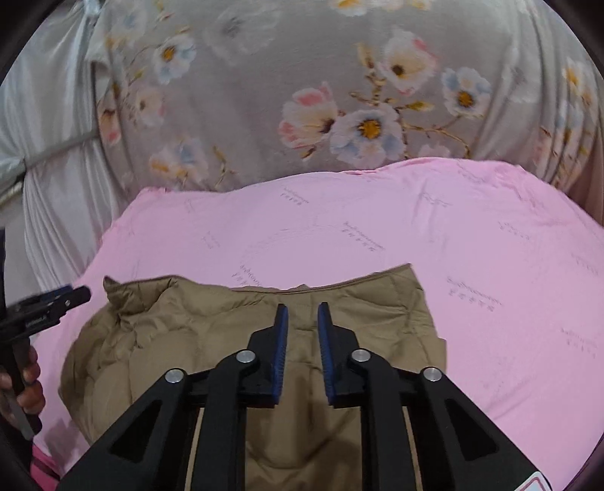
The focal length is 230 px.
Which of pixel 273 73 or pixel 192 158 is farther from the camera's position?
pixel 192 158

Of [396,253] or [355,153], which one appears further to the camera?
[355,153]

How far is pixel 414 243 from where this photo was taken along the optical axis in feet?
1.28

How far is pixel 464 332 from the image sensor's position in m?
0.24

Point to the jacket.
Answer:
[188,340]

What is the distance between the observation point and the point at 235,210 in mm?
634

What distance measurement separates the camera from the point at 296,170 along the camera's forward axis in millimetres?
705

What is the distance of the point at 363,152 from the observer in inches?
24.80

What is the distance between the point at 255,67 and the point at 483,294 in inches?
27.67

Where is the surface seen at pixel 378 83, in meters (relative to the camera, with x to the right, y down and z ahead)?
(0.193, -0.444, 0.460)

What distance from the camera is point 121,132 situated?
579 mm

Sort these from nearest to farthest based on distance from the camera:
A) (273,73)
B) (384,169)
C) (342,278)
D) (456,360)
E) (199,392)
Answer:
(199,392)
(456,360)
(342,278)
(273,73)
(384,169)

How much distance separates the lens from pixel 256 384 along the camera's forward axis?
66mm

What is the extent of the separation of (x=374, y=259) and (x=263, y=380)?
1.119ft

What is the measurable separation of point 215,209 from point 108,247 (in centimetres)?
41.2

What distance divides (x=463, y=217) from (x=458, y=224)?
35 mm

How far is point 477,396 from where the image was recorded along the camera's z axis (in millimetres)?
170

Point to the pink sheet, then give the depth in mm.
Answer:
[453,246], 360 mm

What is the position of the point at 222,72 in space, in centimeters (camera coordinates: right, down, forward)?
(-22.2, -49.8, 46.4)
